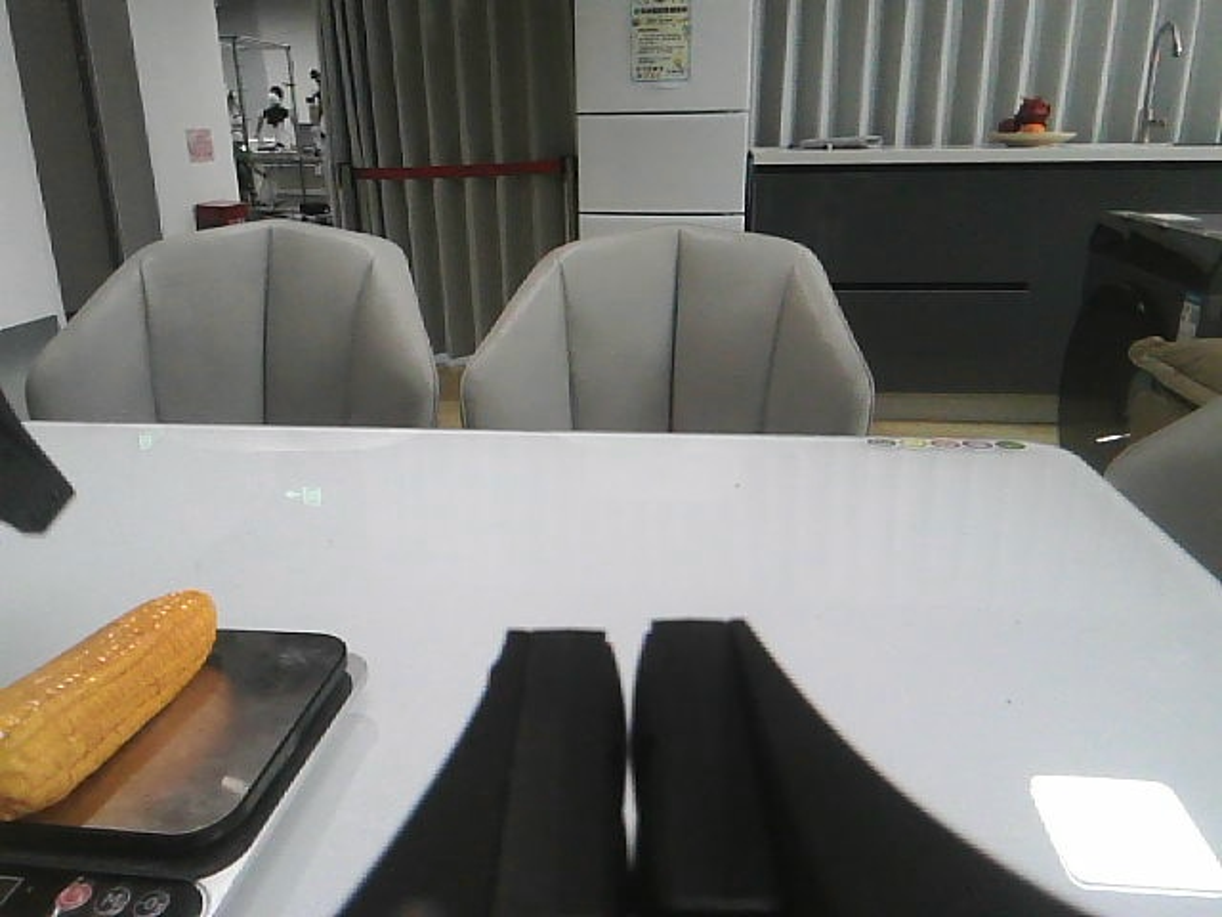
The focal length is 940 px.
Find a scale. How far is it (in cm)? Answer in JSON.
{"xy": [159, 831], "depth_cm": 34.6}
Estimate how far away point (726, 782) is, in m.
0.100
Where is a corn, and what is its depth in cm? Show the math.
Pixel: (69, 715)
Endpoints: (69, 650), (125, 741)
Size in pixels = √((125 − 69)² + (741 − 650)²) = 107 px
Real size ≈ 4.4 cm
Distance = focal length × real size ÷ size in pixels = 940 × 4.4 ÷ 107 = 38.7 cm
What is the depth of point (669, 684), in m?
0.118
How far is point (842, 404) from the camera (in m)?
1.033
